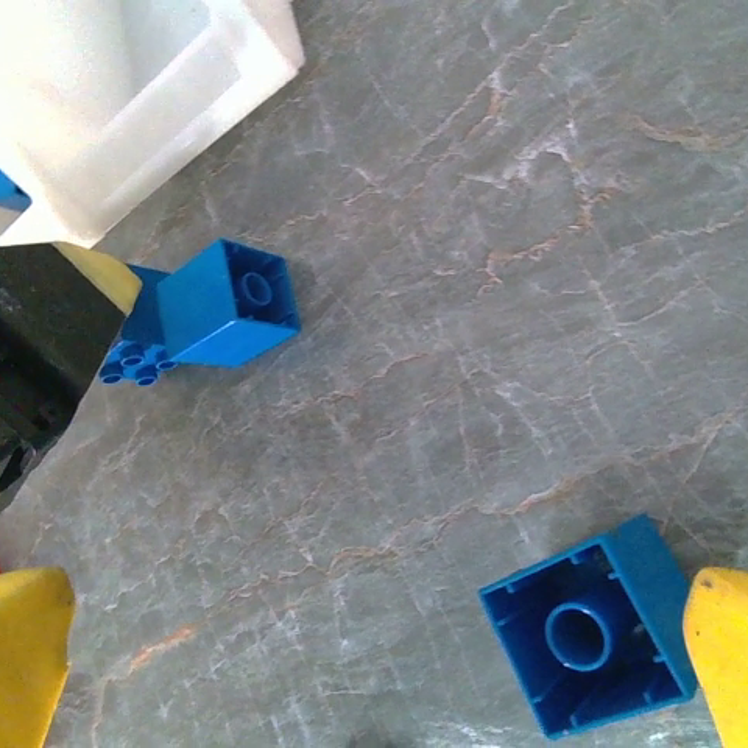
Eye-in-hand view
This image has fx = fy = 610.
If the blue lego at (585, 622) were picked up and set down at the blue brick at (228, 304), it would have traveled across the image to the left.
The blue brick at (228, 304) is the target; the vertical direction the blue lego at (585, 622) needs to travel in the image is up.
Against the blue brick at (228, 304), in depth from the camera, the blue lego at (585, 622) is closer.
